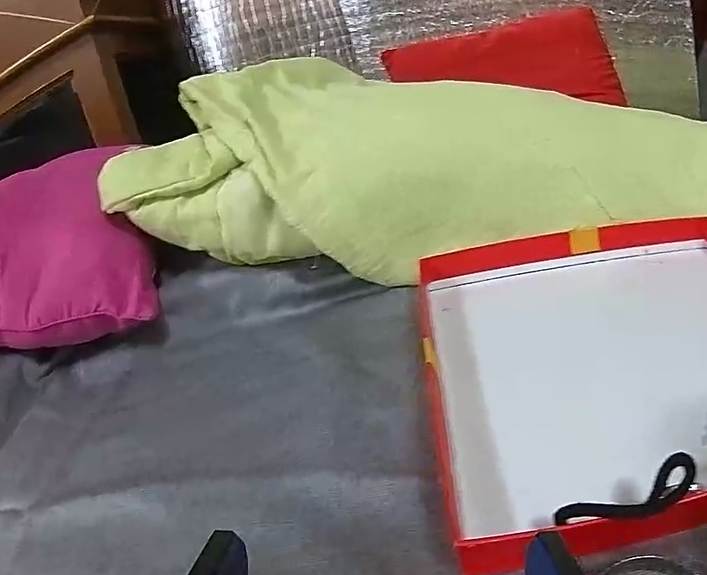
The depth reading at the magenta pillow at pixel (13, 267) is 452mm.
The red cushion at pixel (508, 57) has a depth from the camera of 836mm.
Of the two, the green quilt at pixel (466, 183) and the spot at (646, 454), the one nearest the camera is the spot at (646, 454).
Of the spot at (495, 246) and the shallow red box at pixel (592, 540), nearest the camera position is the shallow red box at pixel (592, 540).
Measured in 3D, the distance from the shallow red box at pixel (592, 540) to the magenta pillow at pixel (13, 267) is 544mm.
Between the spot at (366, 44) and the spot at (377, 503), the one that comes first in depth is the spot at (377, 503).
